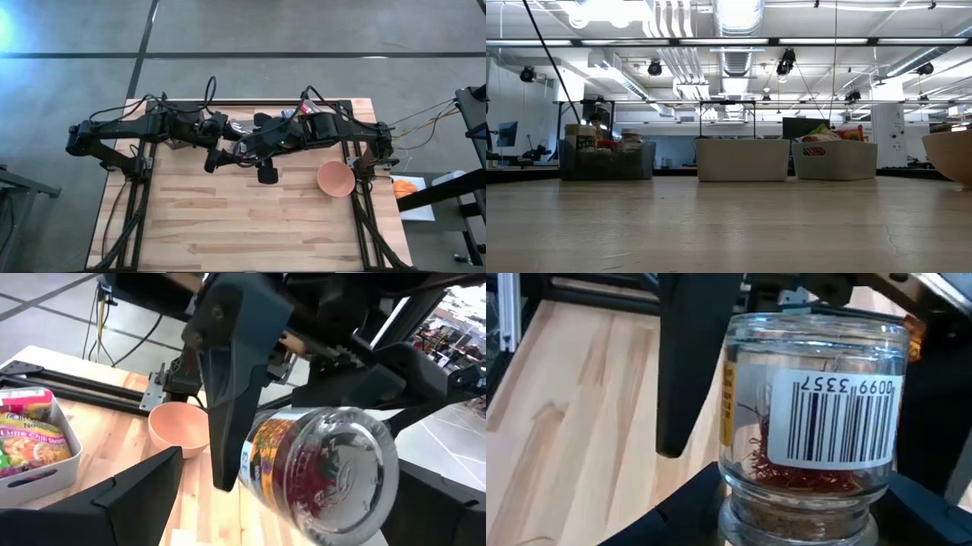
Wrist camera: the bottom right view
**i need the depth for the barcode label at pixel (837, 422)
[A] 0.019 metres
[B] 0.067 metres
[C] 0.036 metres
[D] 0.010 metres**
B

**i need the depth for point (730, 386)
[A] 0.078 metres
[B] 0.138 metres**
A

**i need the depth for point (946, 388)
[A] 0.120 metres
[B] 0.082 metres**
A

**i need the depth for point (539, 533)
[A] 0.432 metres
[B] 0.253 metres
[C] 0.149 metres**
A

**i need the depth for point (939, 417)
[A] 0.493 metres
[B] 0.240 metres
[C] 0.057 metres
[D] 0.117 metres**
D

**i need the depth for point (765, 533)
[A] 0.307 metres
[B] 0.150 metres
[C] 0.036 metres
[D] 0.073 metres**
D

